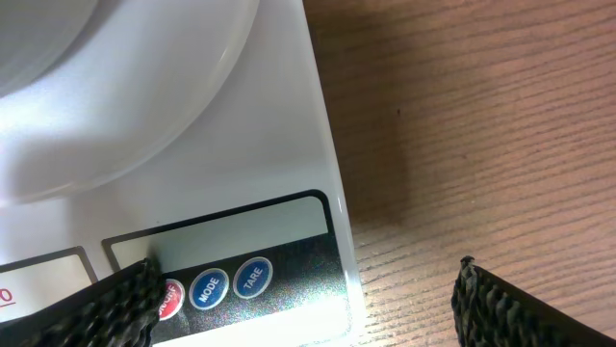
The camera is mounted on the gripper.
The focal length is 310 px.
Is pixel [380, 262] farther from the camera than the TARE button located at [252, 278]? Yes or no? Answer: yes
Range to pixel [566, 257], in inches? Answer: about 5 inches
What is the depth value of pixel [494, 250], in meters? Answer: about 0.13 meters
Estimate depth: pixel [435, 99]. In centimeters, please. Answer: about 12 centimeters
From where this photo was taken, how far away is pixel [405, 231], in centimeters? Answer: about 12 centimeters
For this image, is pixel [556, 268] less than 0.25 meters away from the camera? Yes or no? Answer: yes
